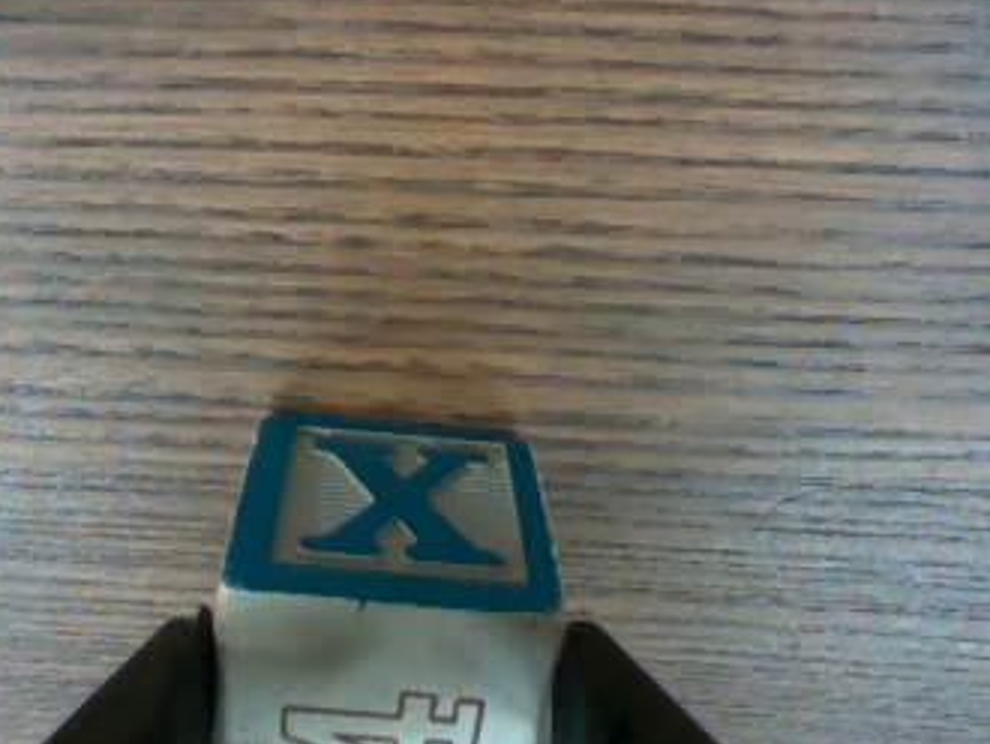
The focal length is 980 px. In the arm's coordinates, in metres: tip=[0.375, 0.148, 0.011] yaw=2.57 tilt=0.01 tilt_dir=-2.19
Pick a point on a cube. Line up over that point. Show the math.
Cube: pixel (388, 583)
Going straight down, the gripper lands at: (381, 667)
Gap right in the image ≈ 0.001 m
Gap up in the image ≈ 0.014 m
Image right, in the arm's axes = (cos(yaw), sin(yaw)) = (cos(2.57), sin(2.57)) = (-0.841, 0.541)
Image up, in the arm's axes = (-sin(yaw), cos(yaw)) = (-0.541, -0.841)
Move = gap right × image right + gap up × image up = 0.001 × (-0.841, 0.541) + 0.014 × (-0.541, -0.841) = (-0.008, -0.011) m
Goal = tip + move = (0.375, 0.148) + (-0.008, -0.011) = (0.367, 0.137) m
Length of the move = √((-0.008)² + (-0.011)²) = 0.014 m
Lined up already (within 0.02 m)? 0.014 < 0.02, so yes
